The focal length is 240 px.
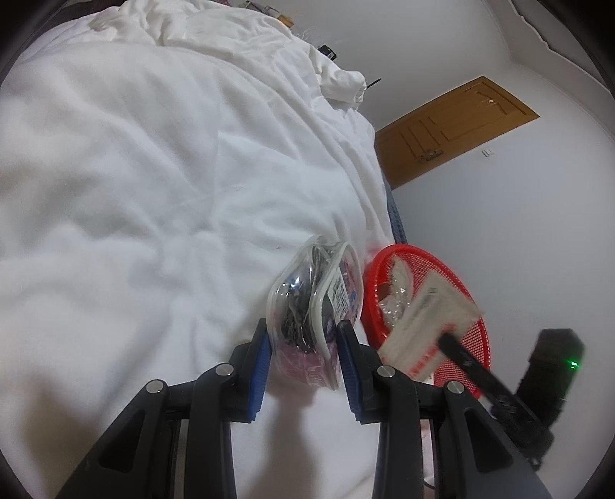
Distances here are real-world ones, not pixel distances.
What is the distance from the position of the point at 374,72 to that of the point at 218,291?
2496mm

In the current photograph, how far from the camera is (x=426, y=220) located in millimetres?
1589

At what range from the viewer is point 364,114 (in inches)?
83.62

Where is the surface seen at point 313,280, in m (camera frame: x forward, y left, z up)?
(0.126, -0.005, -0.009)

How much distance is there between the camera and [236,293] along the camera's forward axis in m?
0.149

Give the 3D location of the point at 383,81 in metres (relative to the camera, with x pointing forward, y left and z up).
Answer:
(1.720, -0.783, 1.810)

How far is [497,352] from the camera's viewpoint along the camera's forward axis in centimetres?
92.3

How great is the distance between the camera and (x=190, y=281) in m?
0.136

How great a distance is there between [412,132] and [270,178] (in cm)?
243.1

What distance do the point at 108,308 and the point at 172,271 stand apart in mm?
51

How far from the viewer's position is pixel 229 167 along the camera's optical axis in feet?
0.576

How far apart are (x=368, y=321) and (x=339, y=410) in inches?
6.12

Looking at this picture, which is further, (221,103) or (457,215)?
(457,215)

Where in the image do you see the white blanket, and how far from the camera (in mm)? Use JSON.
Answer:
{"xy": [134, 191], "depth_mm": 101}

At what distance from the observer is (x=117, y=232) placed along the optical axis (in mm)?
94

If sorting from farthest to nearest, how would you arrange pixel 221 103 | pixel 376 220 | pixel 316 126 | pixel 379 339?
pixel 376 220
pixel 316 126
pixel 379 339
pixel 221 103

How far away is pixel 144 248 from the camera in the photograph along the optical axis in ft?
0.362

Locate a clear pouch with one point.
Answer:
(316, 303)

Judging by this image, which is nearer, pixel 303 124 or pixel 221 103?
pixel 221 103
